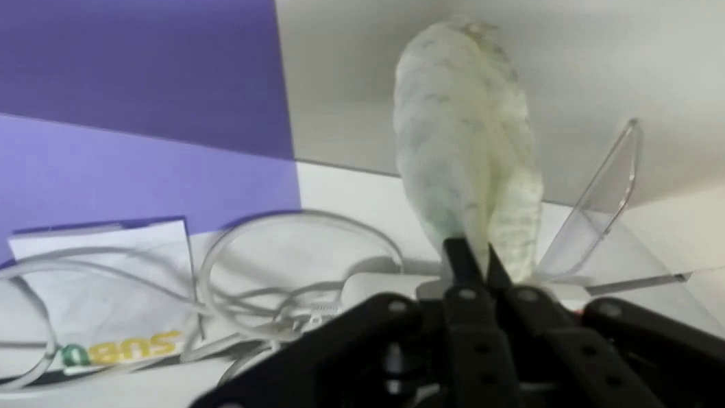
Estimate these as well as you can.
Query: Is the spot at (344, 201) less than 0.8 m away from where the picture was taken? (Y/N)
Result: Y.
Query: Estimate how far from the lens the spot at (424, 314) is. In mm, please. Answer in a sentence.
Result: From the viewpoint of this photo, the spot at (424, 314) is 125 mm away.
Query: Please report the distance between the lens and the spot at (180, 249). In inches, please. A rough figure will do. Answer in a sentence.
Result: In this image, the depth of the spot at (180, 249) is roughly 17 in.
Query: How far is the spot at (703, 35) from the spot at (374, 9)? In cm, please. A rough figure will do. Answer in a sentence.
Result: Taking depth into account, the spot at (703, 35) and the spot at (374, 9) are 30 cm apart.
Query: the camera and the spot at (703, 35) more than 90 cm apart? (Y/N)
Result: N.
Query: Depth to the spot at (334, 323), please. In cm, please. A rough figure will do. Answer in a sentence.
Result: Along the camera's viewing axis, the spot at (334, 323) is 11 cm out.
